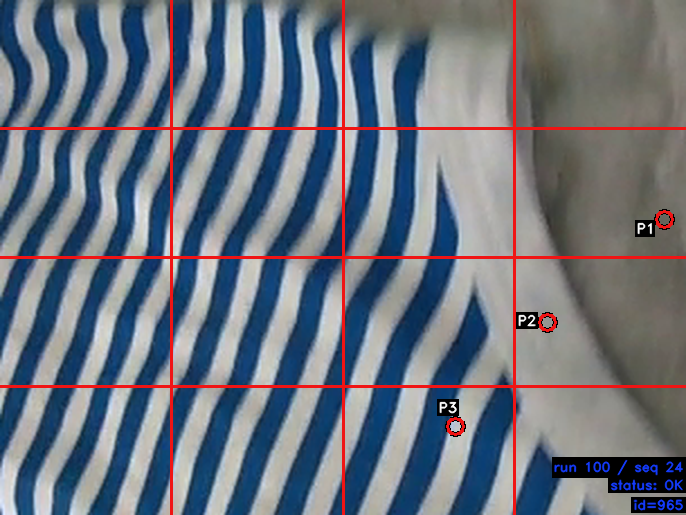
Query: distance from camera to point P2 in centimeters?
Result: 13.4
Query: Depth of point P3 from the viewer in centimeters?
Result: 14.1
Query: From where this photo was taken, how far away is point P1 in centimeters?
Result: 12.8
